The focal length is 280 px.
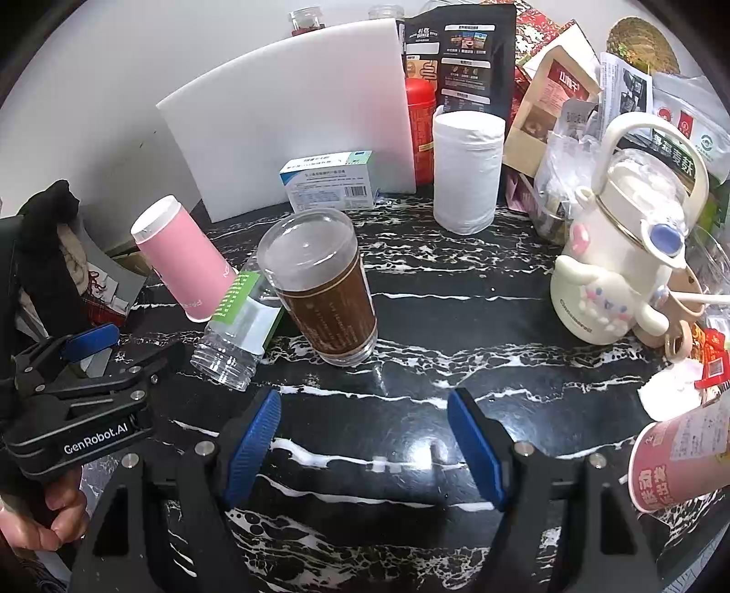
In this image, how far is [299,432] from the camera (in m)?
0.211

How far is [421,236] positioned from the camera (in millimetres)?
316

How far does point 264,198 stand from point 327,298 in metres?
0.333

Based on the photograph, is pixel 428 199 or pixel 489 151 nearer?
pixel 489 151

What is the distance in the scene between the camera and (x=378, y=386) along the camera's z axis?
224 millimetres

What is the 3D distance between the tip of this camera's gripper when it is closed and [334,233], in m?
0.087

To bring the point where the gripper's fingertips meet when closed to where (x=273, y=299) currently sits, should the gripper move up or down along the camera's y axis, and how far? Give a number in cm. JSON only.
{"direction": "up", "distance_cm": 5.0}

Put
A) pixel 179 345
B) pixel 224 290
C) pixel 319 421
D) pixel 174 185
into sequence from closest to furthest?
pixel 179 345, pixel 319 421, pixel 224 290, pixel 174 185

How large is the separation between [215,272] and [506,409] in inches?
12.53

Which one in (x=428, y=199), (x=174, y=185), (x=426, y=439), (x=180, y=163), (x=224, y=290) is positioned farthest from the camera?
(x=174, y=185)

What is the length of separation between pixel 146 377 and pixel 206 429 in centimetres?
14.1

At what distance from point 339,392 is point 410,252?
17.0cm

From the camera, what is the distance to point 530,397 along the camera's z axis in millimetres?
192

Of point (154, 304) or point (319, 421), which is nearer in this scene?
point (319, 421)

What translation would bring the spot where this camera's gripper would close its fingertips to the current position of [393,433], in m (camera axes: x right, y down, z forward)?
(0.022, 0.053, 0.071)

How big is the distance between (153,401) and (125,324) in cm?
19.0

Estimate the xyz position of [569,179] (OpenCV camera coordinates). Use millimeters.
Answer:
(196, -128, 189)

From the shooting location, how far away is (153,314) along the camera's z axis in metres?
0.330

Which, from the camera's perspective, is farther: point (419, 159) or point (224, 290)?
point (419, 159)

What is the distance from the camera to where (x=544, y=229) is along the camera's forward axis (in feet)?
0.867

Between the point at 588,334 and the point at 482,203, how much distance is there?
0.177 metres

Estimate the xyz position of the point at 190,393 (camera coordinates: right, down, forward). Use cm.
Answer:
(-18.1, 8.2, 24.7)

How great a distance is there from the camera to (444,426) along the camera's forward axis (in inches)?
7.70

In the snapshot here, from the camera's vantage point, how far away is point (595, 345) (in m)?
0.200

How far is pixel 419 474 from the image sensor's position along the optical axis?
178 millimetres

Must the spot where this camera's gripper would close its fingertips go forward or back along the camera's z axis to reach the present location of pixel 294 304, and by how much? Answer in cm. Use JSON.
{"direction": "forward", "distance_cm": 3.5}

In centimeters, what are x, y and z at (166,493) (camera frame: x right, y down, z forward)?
(-6.2, 5.7, 5.9)
